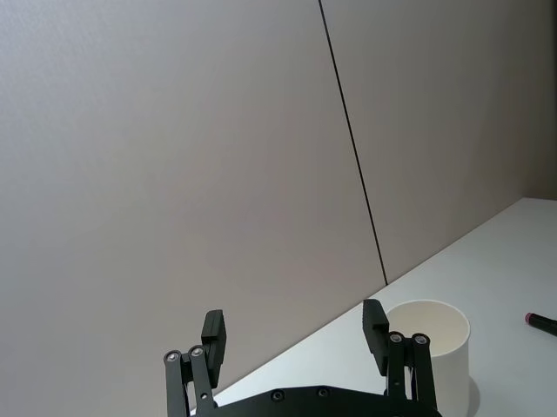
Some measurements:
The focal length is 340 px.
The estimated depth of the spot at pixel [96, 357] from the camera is 40.9 centimeters.
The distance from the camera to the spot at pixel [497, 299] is 50.8 centimeters.
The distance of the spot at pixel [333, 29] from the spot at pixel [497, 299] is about 46.8 centimeters.
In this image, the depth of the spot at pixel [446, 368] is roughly 32.2 centimeters.
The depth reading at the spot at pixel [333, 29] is 49.9 centimeters.
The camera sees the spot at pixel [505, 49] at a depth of 67.2 centimeters.
